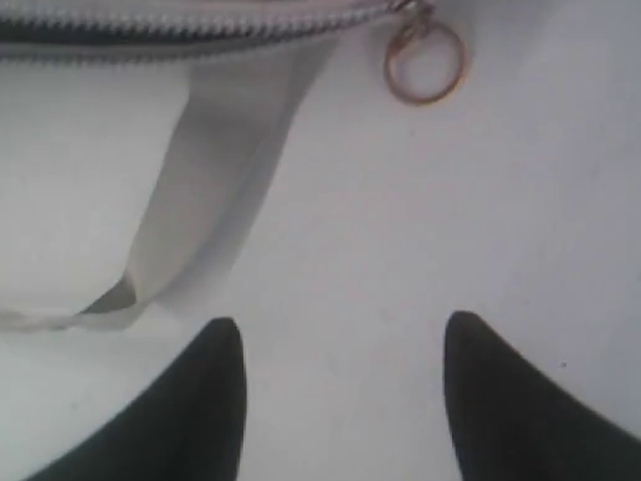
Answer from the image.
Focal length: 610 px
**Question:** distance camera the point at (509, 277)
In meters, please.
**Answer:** ~0.232 meters

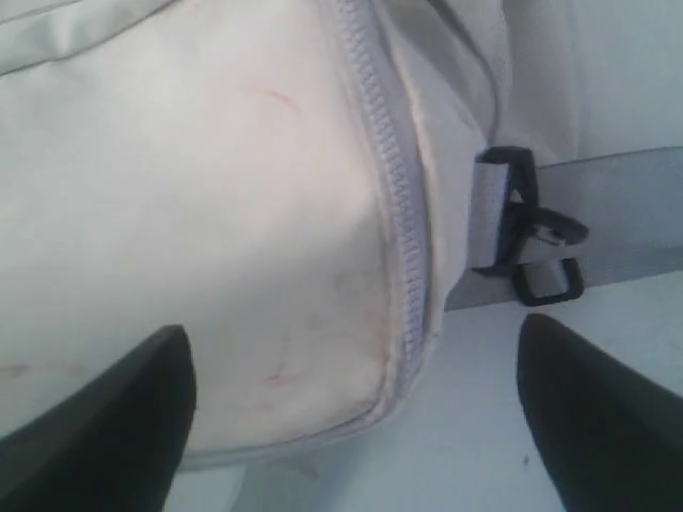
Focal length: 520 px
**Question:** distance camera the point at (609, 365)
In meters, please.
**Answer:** ~0.093 meters

